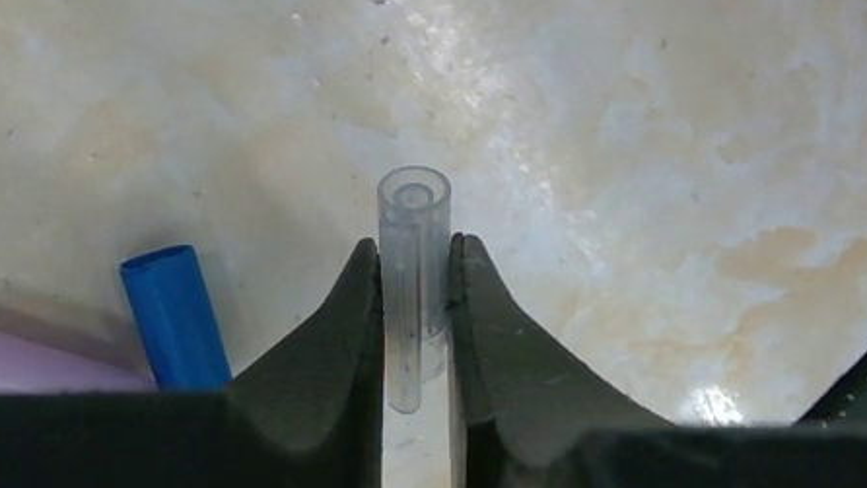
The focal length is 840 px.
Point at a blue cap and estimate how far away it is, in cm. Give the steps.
Pixel: (160, 275)
Opposite edges: (140, 334), (212, 311)
Size in pixels = sqrt((212 - 140)^2 + (334 - 311)^2) = 76 px
Actual size ≈ 1.4 cm
Distance from the camera = focal length * actual size / size in pixels = 840 * 1.4 / 76 = 15.5 cm
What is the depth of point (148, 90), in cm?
17.5
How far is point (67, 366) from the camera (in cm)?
16.1
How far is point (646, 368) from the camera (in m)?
0.21
